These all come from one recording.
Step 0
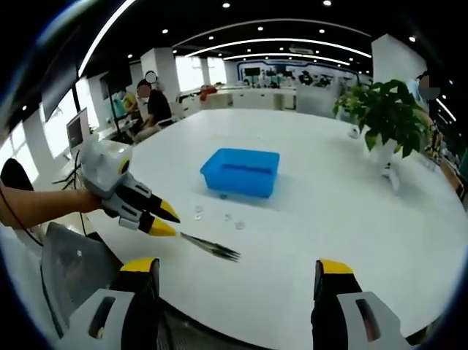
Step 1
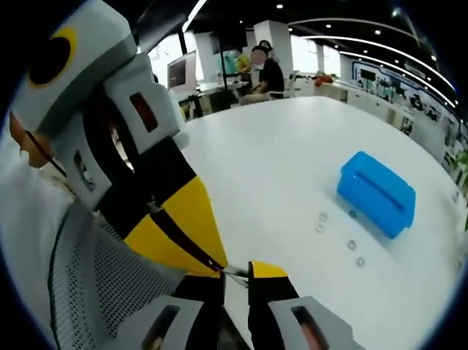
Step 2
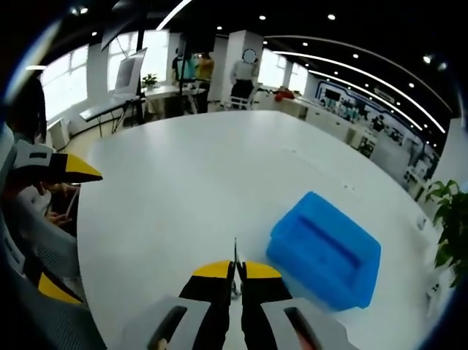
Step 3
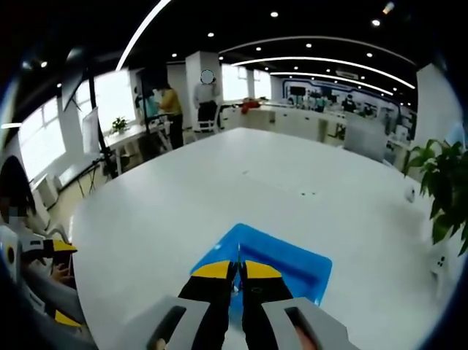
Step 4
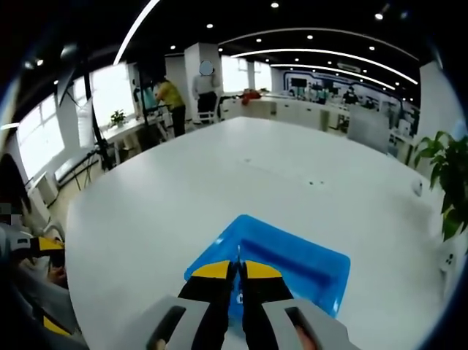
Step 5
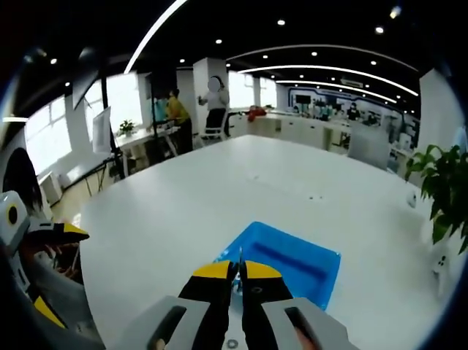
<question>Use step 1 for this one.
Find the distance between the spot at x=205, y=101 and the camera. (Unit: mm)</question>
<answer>2579 millimetres.</answer>
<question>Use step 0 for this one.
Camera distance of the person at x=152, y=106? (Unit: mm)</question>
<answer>That's 1683 millimetres.</answer>
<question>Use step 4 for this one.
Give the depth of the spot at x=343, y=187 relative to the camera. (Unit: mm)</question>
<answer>Maybe 335 millimetres.</answer>
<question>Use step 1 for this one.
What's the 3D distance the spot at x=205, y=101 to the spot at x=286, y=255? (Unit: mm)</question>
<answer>About 2992 millimetres apart.</answer>
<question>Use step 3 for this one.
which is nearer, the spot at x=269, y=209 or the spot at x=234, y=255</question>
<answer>The spot at x=234, y=255 is in front.</answer>
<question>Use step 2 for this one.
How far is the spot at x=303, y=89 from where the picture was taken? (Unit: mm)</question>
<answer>Roughly 4921 millimetres from the viewpoint.</answer>
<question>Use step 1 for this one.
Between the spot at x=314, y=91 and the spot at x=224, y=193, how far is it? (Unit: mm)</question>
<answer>Straight line: 3073 millimetres.</answer>
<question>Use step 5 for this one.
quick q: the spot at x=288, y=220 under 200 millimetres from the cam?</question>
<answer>no</answer>
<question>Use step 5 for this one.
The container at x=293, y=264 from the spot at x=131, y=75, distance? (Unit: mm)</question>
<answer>Straight line: 4975 millimetres.</answer>
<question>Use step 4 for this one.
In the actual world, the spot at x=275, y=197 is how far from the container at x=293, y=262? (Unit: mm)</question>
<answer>159 millimetres</answer>
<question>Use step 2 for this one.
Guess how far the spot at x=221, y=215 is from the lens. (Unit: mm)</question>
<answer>I'd say 239 millimetres.</answer>
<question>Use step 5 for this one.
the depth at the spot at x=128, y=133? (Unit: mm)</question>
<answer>Close to 2259 millimetres.</answer>
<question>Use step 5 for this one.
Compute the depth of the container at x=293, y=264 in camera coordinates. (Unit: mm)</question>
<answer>I'd say 234 millimetres.</answer>
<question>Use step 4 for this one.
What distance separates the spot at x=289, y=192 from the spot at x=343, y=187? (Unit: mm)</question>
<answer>Estimated: 163 millimetres.</answer>
